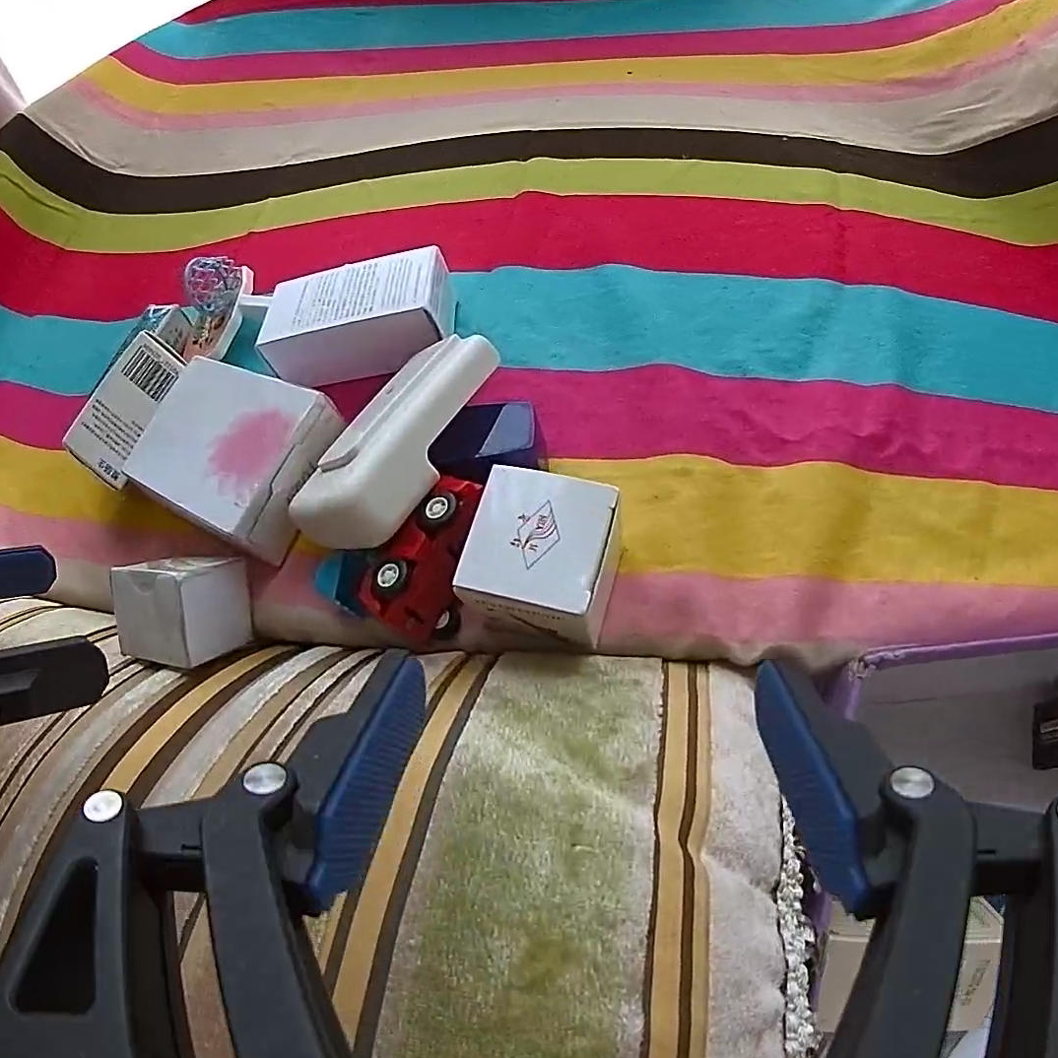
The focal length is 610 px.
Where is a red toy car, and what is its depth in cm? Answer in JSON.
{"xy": [404, 591], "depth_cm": 17.6}
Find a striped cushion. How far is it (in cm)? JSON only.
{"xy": [552, 964], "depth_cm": 9.6}
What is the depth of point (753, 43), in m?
0.388
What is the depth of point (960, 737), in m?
0.252
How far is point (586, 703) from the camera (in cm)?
16.3
